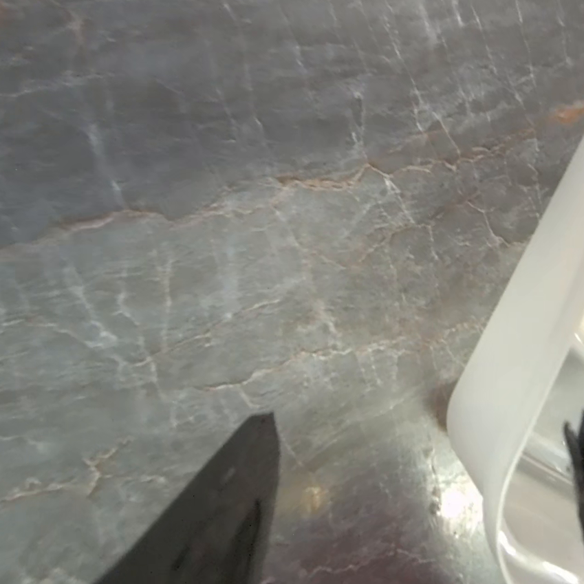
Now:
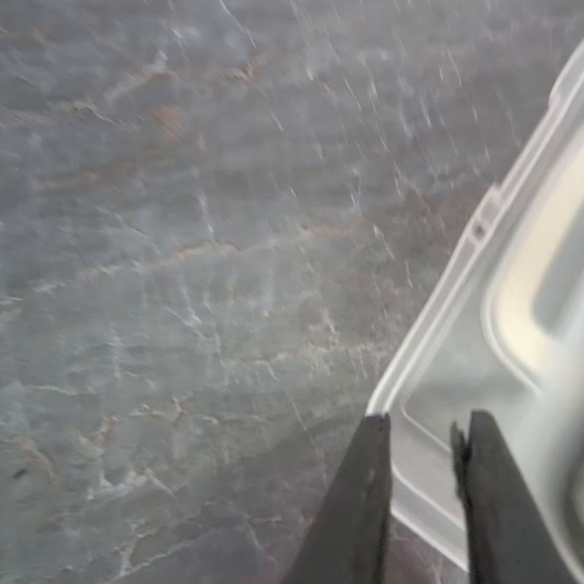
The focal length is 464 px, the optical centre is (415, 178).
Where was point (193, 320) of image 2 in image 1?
[103, 338]
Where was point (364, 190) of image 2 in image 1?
[369, 122]
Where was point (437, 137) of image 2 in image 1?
[470, 44]
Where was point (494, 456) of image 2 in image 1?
on the gripper
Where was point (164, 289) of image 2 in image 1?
[38, 292]
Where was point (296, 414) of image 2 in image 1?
[286, 447]
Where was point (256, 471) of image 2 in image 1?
hidden
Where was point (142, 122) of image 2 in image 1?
out of view
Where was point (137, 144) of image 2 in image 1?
out of view
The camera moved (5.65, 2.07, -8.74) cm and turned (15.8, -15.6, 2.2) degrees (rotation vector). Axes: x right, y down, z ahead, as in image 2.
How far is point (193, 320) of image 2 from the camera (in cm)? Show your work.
Match in image 1: (103, 338)
Lens distortion: small, but non-square pixels can throw off triangulation
Depth ≈ 22.6 cm
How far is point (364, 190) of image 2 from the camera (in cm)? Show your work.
Match in image 1: (369, 122)
Lens distortion: small
With the camera's turn undone = (369, 122) rotated by (-15.8, 15.6, -2.2) degrees = (498, 251)
Parallax in x = 498 - 364 = 134 px
Pixels from centre = 498 - 415 = 83 px
Depth = (focal length * move right - pixels from centre * move ahead) / parallax = (464 * 5.65 - 83 * (-8.74)) / 134 = (2621.6 - (-725.42)) / 134 = 3347.02 / 134 = 25.0 cm
